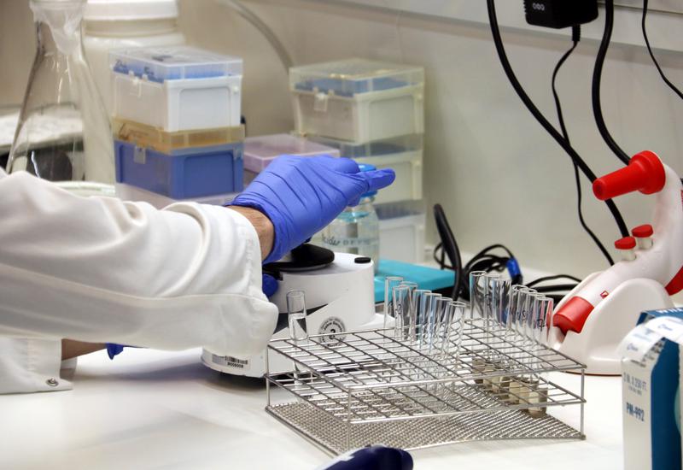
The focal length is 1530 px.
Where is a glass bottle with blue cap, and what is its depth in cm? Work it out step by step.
Pixel: (356, 227)
Edge pixels: (349, 252), (372, 165)
Size in the image = √((372 - 349)² + (252 - 165)²) = 90 px
Actual size ≈ 8.9 cm
Depth = focal length × actual size / size in the image = 1530 × 8.9 / 90 = 151.3 cm
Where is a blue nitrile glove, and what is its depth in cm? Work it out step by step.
Pixel: (307, 195)
Edge pixels: (234, 205), (391, 169)
Size in the image = √((391 - 234)² + (205 - 169)²) = 161 px
Actual size ≈ 13.4 cm
Depth = focal length × actual size / size in the image = 1530 × 13.4 / 161 = 127.3 cm
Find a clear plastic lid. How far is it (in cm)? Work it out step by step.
Pixel: (353, 76)
Edge pixels: (289, 78), (423, 74)
Size in the image = √((423 - 289)² + (78 - 74)²) = 134 px
Actual size ≈ 14.2 cm
Depth = focal length × actual size / size in the image = 1530 × 14.2 / 134 = 162.1 cm
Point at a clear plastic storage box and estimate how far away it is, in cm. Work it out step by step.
Pixel: (173, 138)
Edge pixels: (113, 133), (243, 138)
Size in the image = √((243 - 113)² + (138 - 133)²) = 130 px
Actual size ≈ 13.3 cm
Depth = focal length × actual size / size in the image = 1530 × 13.3 / 130 = 156.5 cm
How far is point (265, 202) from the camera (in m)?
1.245
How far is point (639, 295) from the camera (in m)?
1.284
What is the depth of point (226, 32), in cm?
202.7
